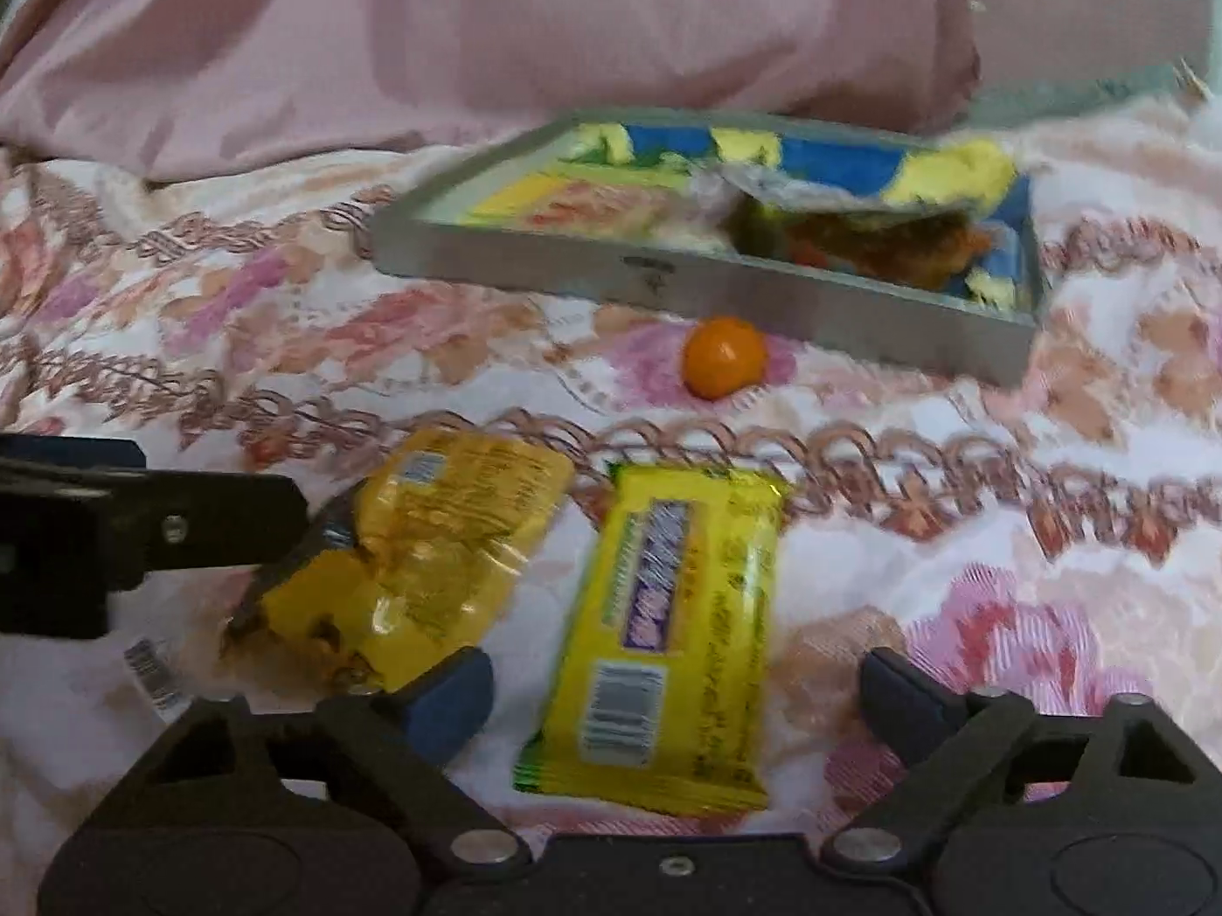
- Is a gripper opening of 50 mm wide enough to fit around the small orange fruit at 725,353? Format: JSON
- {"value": true}
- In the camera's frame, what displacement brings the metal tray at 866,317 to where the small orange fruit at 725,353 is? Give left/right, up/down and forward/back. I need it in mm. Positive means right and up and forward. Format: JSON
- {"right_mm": -59, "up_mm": -20, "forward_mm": -13}
